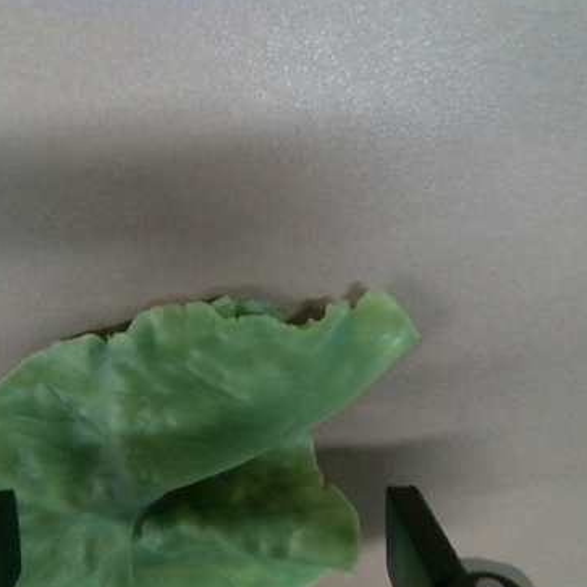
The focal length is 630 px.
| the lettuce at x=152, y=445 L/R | Left |
